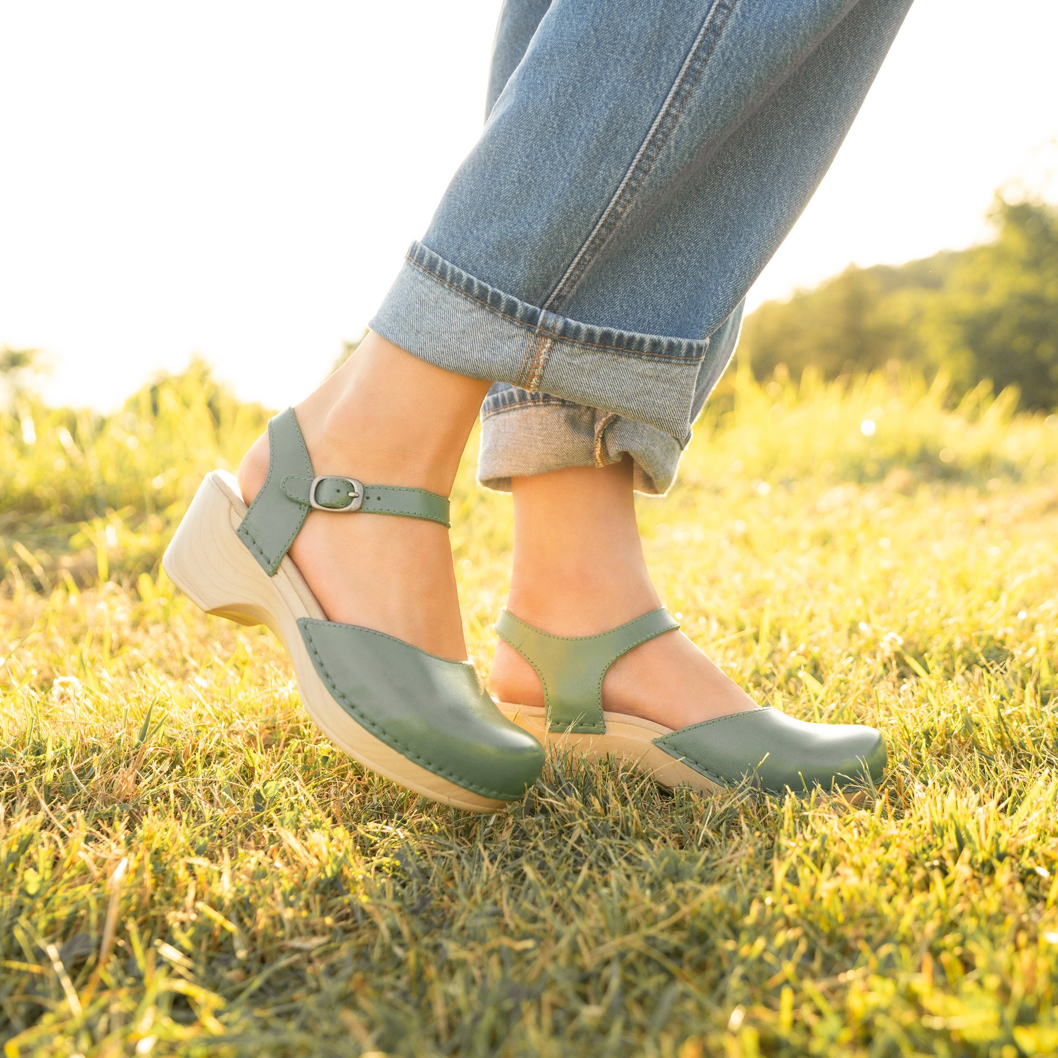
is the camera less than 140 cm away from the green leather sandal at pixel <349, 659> Yes.
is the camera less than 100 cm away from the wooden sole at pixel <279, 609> Yes.
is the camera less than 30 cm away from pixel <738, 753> No.
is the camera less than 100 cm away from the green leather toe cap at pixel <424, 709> Yes.
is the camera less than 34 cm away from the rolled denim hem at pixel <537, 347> No.
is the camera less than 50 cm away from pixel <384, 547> No.
